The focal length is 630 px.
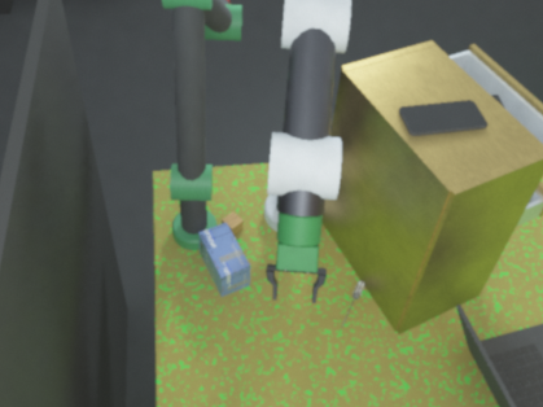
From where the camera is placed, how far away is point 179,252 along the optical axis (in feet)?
4.743

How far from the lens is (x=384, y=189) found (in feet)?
3.890

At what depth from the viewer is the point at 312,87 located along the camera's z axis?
94.5 cm

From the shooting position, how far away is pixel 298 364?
1293 millimetres

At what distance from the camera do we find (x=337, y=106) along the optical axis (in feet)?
4.080

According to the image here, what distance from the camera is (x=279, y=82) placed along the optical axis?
9.359 ft

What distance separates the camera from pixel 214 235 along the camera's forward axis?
4.549ft

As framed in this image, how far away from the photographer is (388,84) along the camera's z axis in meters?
1.153

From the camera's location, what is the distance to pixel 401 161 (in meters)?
1.096
